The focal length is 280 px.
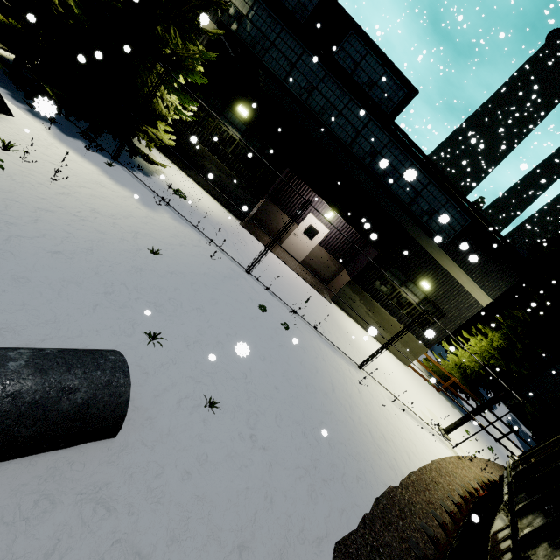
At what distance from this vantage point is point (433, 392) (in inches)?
621

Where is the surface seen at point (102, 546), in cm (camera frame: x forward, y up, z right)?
(239, -227, -151)

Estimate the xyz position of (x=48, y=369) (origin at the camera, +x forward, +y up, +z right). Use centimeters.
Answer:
(263, -84, -217)

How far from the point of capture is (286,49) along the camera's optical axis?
11617 mm

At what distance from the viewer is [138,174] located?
9227mm

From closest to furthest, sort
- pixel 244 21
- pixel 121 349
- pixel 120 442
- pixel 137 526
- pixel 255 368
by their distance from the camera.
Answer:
pixel 137 526, pixel 120 442, pixel 121 349, pixel 255 368, pixel 244 21

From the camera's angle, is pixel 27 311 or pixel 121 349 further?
pixel 121 349

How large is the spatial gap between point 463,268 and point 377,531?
12.6 m

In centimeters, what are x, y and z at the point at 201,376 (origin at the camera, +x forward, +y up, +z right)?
(459, -159, -128)

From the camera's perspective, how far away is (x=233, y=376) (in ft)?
16.9

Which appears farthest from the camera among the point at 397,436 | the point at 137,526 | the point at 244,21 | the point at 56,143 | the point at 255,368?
the point at 244,21

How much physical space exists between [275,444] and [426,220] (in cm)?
1251

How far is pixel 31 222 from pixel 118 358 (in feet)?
10.1

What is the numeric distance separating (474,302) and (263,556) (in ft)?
49.6

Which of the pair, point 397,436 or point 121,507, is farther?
point 397,436

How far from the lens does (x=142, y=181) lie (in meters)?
8.77

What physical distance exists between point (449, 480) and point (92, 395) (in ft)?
32.4

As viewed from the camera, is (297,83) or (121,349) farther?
(297,83)

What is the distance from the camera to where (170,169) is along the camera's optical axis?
12.2m

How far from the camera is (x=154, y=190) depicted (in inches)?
347

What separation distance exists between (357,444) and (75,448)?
220 inches

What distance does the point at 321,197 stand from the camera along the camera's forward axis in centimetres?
1275

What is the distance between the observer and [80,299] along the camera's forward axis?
407cm
